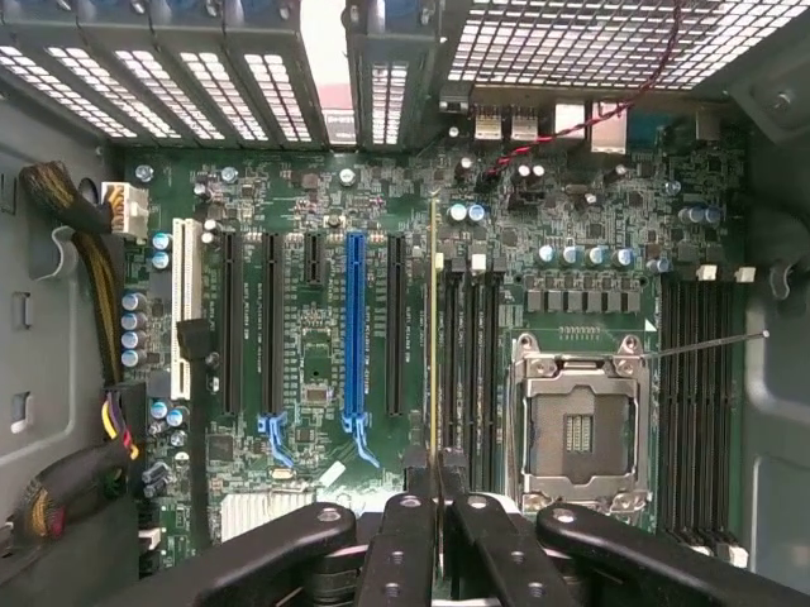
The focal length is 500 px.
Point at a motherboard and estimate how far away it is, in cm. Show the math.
Pixel: (395, 302)
Edge pixels: (125, 358), (696, 339)
Apparent size = √((696 - 125)² + (358 - 339)²) = 571 px
Real size ≈ 28.7 cm
Distance from the camera = focal length × real size / apparent size = 500 × 28.7 / 571 = 25.1 cm
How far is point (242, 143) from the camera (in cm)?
24.0
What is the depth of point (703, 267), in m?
0.241
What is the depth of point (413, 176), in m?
0.254
